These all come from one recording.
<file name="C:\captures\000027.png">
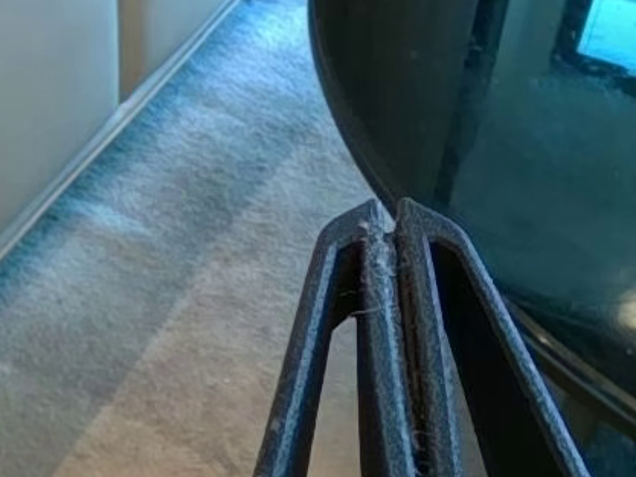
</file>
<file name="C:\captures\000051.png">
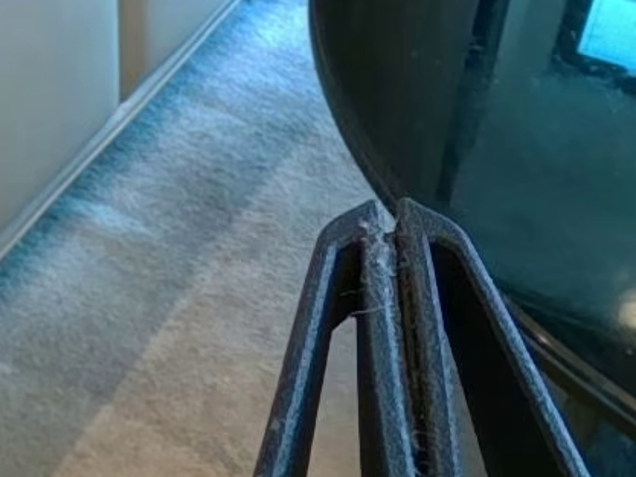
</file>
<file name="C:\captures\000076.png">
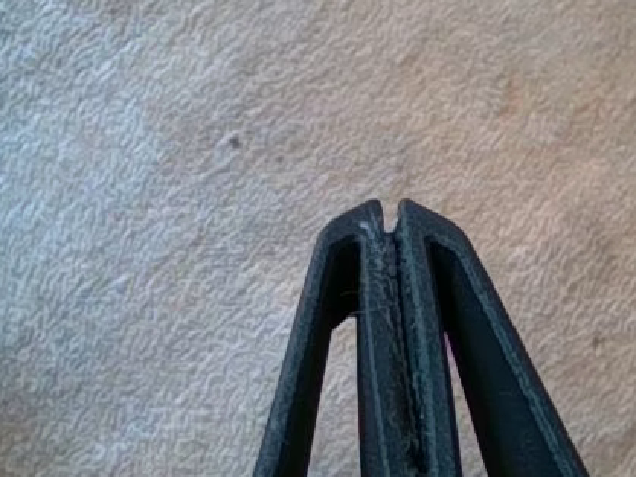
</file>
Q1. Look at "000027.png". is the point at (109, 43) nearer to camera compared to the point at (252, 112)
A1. Yes

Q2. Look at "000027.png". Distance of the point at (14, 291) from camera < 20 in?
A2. No

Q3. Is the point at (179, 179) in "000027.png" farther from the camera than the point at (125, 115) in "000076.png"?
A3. Yes

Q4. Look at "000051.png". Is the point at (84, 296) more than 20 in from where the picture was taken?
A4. Yes

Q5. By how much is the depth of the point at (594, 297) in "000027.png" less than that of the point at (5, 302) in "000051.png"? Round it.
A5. 21 in

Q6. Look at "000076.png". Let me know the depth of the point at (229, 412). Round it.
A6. Roughly 26 in

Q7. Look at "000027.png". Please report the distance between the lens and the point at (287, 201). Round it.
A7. Roughly 47 in

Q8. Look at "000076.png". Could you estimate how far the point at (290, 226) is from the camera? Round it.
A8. Roughly 26 in

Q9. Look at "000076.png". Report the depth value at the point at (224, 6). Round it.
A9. Roughly 27 in

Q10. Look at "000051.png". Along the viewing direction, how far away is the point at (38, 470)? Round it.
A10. Roughly 36 in

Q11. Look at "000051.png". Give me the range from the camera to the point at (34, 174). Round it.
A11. Roughly 38 in

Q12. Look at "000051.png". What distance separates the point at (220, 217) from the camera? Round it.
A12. Roughly 47 in

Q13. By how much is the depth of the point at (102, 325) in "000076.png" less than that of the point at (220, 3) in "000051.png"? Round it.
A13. 23 in

